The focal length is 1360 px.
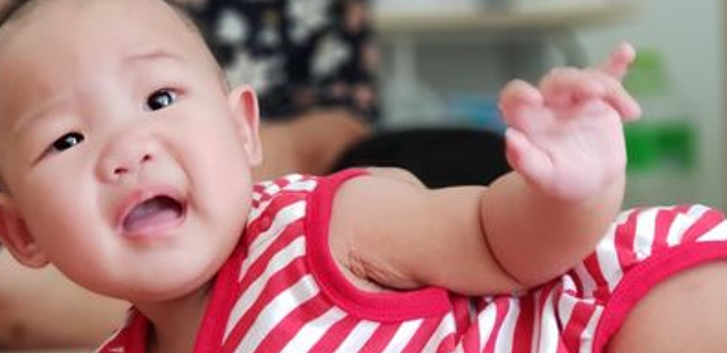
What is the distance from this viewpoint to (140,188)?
587mm

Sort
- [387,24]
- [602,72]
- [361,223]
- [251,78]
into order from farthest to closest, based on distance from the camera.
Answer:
[387,24], [251,78], [361,223], [602,72]

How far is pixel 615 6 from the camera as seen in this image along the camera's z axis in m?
2.41

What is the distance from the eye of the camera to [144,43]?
0.64 meters

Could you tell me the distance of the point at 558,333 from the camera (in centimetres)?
62

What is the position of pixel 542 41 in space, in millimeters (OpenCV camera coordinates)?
(350, -265, 2674)

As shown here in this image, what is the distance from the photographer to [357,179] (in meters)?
0.67

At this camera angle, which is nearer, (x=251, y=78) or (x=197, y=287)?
(x=197, y=287)

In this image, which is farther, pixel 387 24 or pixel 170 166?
pixel 387 24

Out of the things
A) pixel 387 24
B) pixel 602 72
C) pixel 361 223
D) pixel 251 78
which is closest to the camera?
pixel 602 72

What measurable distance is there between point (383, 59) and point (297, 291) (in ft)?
6.71

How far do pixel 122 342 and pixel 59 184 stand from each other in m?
0.13

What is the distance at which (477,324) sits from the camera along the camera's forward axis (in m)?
0.63

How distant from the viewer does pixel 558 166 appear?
0.53 m

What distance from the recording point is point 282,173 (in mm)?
1345

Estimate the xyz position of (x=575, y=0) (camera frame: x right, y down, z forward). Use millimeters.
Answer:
(379, -315, 2440)

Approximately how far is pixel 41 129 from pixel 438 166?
0.66 m

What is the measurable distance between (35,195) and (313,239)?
0.13m

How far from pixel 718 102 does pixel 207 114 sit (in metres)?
2.34

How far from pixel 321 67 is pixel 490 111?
3.21 ft

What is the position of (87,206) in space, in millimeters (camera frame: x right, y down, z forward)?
(-122, 13, 600)

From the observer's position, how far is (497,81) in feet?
9.03
